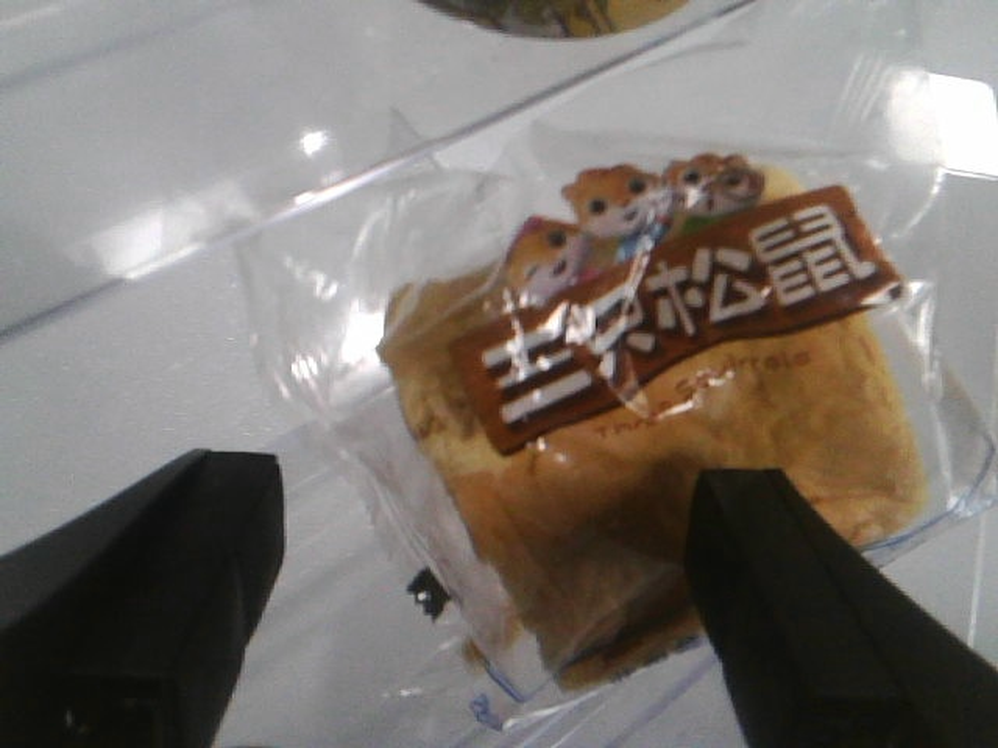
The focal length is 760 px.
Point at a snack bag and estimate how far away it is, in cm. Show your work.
Position in the image: (652, 342)
Endpoints: (440, 475), (875, 334)
Apparent size = sqrt((875 - 440)^2 + (475 - 334)^2) = 457 px
Actual size ≈ 7.7 cm
Depth = focal length * actual size / apparent size = 760 * 7.7 / 457 = 12.8 cm
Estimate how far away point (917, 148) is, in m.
0.386
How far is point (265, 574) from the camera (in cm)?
10.2
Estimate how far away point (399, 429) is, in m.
0.132
